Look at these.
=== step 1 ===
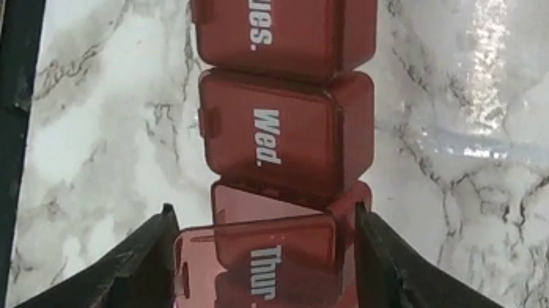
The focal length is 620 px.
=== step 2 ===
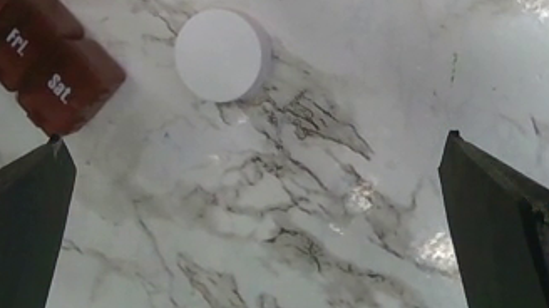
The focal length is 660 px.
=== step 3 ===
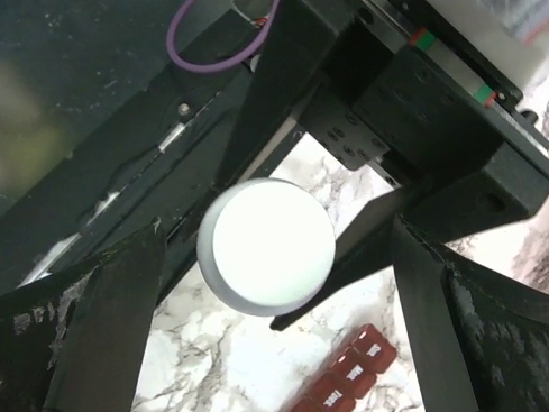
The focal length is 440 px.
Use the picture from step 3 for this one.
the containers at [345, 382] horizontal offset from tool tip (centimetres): right: 5.1
